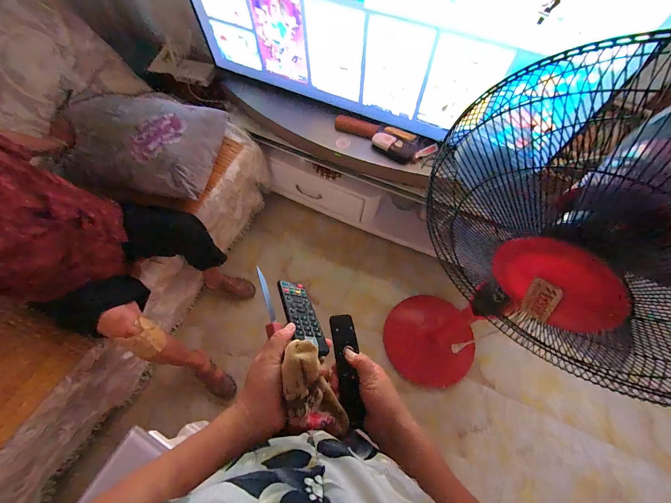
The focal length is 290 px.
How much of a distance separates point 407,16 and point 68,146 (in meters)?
1.270

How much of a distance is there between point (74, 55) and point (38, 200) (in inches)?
29.22

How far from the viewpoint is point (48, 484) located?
3.163 ft

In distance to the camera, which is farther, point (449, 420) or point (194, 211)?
point (449, 420)

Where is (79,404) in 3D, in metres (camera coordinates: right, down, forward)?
(-0.818, 0.491, 0.922)

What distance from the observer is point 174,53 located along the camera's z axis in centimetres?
138.6

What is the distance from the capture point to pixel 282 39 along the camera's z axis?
1009mm

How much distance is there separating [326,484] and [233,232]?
4.079 feet

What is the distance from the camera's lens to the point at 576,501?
3.641ft

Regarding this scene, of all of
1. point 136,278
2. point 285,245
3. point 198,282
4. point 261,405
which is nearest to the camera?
point 261,405

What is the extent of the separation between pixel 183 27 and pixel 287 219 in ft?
3.366

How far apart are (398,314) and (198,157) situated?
107.0 centimetres

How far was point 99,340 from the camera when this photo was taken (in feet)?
2.934

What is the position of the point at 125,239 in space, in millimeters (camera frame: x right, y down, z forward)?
(-678, -37, 930)

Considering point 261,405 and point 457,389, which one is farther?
point 457,389

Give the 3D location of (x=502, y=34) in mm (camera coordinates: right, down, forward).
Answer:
(421, -548, 729)

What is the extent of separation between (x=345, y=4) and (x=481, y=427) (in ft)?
5.051

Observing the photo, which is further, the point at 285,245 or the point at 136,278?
the point at 285,245

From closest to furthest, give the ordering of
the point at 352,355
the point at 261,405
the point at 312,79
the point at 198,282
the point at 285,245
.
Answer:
the point at 261,405 < the point at 352,355 < the point at 312,79 < the point at 198,282 < the point at 285,245

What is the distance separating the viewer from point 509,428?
1.156 metres

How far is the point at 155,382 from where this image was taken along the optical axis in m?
1.237

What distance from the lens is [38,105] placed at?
1055mm

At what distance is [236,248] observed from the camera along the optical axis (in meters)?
1.370
